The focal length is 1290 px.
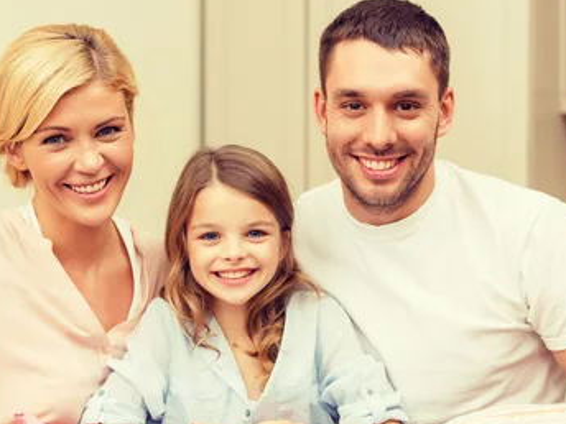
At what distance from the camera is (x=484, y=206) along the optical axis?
1873mm

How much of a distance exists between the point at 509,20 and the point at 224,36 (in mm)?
835

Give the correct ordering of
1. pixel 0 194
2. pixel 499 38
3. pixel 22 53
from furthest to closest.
pixel 499 38, pixel 0 194, pixel 22 53

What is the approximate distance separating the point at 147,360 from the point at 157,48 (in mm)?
1993

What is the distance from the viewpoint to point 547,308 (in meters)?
1.79

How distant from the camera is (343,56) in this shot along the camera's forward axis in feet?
6.10

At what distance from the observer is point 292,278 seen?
1.88 meters

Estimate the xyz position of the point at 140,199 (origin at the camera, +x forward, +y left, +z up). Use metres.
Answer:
(3.46, 0.38, 0.03)

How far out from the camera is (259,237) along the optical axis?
1829 mm

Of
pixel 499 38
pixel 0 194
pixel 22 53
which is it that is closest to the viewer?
pixel 22 53

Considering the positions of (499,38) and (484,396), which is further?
(499,38)

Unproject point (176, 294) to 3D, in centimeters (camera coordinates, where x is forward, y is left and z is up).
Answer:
(183, 15, -12)

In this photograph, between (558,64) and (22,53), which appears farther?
(558,64)

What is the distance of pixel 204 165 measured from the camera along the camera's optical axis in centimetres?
186

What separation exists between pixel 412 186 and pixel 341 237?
15cm

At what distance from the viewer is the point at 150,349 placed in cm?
175

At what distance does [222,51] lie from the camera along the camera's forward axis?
380 cm

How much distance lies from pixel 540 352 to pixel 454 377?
142 mm

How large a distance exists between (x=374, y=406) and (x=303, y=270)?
300 mm

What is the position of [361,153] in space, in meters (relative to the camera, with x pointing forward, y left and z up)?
(1.85, -0.11, 0.08)

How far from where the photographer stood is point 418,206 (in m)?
1.91

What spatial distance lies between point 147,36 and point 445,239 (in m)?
1.84

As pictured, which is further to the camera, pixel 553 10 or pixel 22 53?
pixel 553 10
